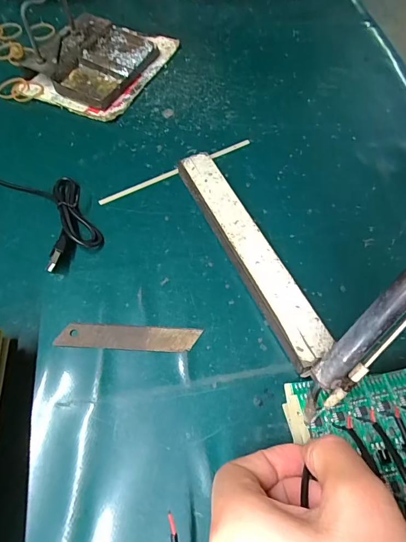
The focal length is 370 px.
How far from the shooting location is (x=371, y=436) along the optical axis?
20.1 centimetres

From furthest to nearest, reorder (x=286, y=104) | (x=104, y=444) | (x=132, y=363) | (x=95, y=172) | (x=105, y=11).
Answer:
1. (x=105, y=11)
2. (x=286, y=104)
3. (x=95, y=172)
4. (x=132, y=363)
5. (x=104, y=444)

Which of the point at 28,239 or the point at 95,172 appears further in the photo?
the point at 95,172

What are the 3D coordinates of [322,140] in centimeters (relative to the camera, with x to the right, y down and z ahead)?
(11.4, -12.5, 35.5)

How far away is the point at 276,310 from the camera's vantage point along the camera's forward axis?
0.247 meters

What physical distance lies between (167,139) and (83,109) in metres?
0.096

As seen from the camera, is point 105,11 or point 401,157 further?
point 105,11

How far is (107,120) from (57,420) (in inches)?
10.97

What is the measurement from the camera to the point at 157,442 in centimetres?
22.4

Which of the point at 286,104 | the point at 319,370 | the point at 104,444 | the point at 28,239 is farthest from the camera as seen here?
the point at 286,104

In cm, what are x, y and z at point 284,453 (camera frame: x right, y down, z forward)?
(4.2, 9.3, 18.9)

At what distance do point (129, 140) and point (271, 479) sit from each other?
1.002 ft

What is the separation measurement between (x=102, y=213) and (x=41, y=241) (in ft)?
0.177

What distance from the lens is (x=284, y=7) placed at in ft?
1.509

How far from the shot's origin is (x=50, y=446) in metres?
0.224

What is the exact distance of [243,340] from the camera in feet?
0.838

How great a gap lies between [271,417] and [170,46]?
0.409 meters

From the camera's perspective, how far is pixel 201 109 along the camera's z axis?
38.1 centimetres

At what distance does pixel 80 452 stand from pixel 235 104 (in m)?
0.338

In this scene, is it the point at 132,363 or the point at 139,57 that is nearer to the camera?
the point at 132,363

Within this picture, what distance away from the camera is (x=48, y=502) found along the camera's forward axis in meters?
0.210

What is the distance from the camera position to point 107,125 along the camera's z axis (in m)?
0.369

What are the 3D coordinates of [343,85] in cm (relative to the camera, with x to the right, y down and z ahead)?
(15.1, -20.0, 40.0)
